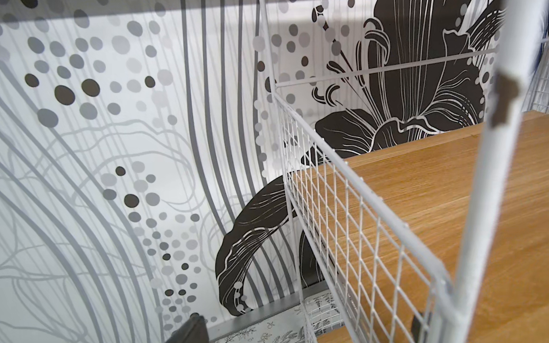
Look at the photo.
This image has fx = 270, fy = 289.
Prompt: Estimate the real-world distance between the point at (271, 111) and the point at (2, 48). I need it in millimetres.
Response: approximately 232 millimetres

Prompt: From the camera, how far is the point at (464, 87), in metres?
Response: approximately 0.389 metres

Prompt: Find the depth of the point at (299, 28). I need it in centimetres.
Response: approximately 29.6 centimetres

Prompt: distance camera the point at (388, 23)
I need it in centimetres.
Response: approximately 31.8 centimetres

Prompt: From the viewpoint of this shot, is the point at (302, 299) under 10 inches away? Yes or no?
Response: no

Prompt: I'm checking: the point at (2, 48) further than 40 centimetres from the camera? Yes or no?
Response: no

